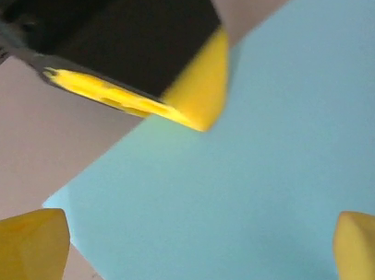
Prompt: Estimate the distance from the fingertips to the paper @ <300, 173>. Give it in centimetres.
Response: 8.5

